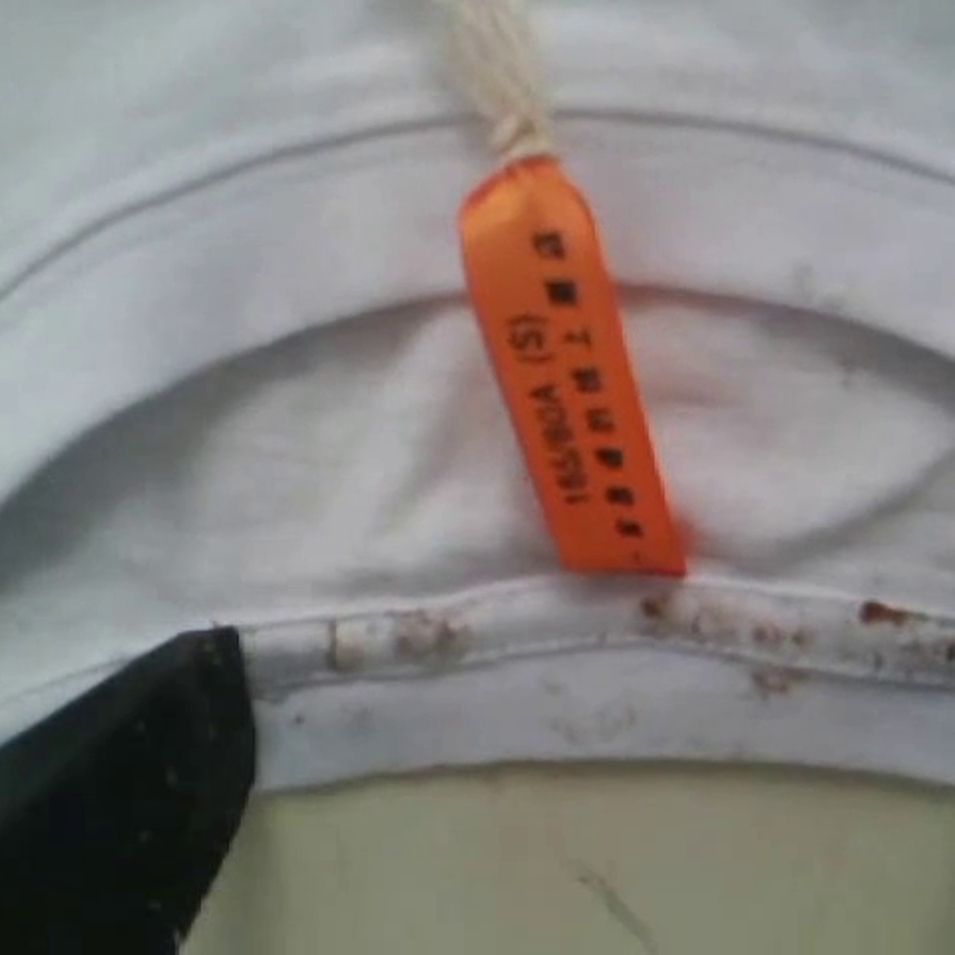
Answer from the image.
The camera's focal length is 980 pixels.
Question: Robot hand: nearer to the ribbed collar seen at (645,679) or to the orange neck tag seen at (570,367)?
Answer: The ribbed collar.

